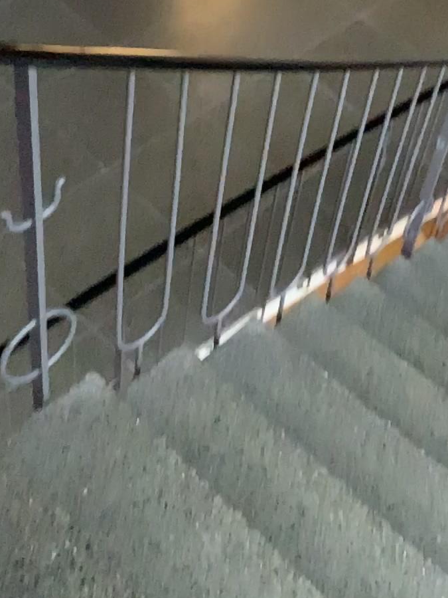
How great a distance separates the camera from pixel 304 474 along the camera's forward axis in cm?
245

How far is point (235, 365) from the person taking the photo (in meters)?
2.73

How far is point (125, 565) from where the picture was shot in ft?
6.50

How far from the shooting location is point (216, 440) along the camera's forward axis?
241 centimetres

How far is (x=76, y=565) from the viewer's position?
192 cm

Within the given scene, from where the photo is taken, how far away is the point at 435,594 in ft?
7.48

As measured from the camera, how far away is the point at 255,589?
2071 millimetres

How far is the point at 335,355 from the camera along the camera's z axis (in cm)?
296
